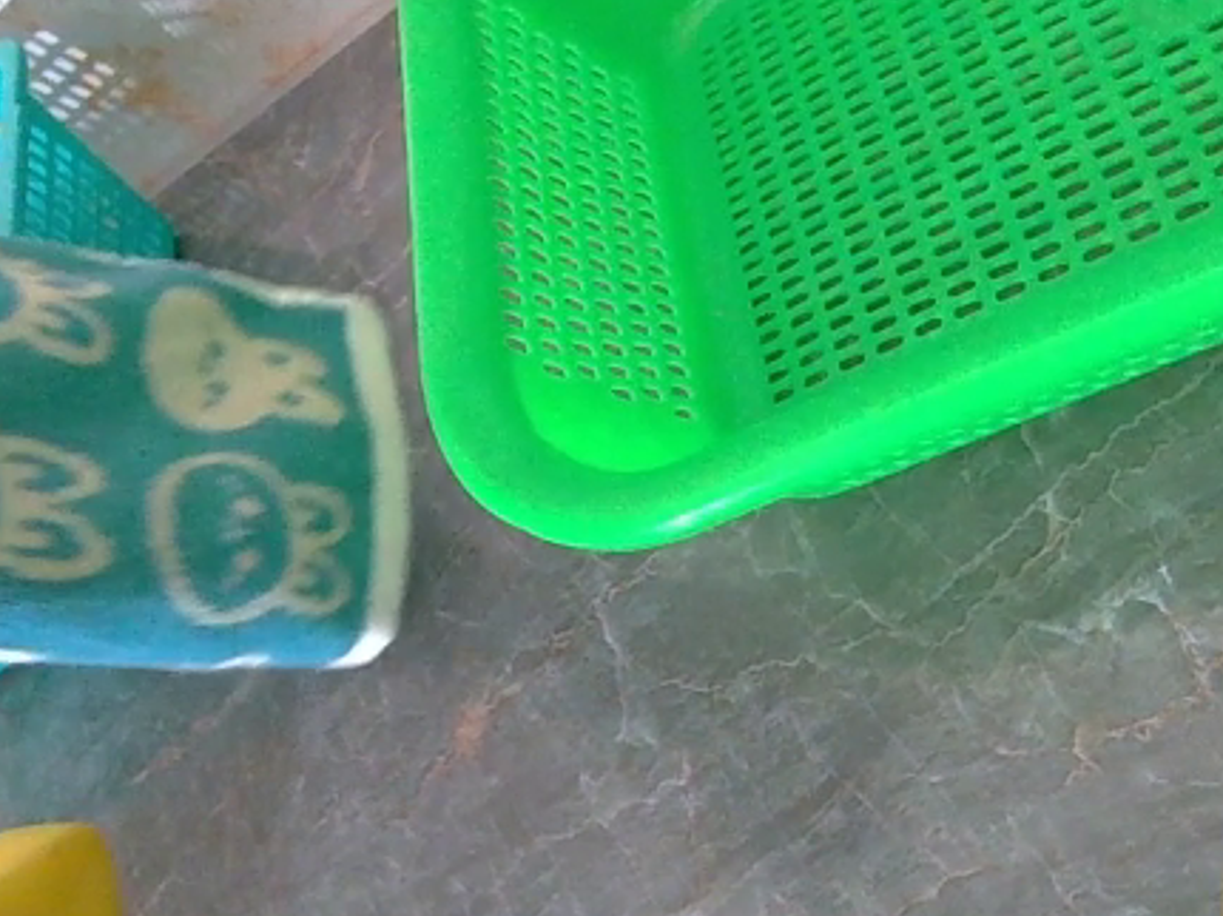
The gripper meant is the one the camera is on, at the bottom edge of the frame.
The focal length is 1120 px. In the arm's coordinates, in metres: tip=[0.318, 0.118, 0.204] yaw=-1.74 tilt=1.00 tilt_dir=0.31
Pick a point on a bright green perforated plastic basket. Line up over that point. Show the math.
Bright green perforated plastic basket: pixel (863, 120)
Going straight down, the gripper lands at: (1180, 892)
Error right in the image ≈ -0.052 m
Error up in the image ≈ 0.216 m
Image right, in the arm's axes = (cos(yaw), sin(yaw)) = (cos(-1.74), sin(-1.74)) = (-0.168, -0.986)
Image up, in the arm's axes = (-sin(yaw), cos(yaw)) = (0.986, -0.168)
Move = error right · image right + error up · image up = -0.052 · (-0.168, -0.986) + 0.216 · (0.986, -0.168) = (0.222, 0.015) m
New position = tip + move = (0.318, 0.118) + (0.222, 0.015) = (0.540, 0.133) m
Distance to move = √(0.222² + 0.015²) = 0.223 m
Lined up before the move (within 0.02 m)? 0.223 ≥ 0.02, so no
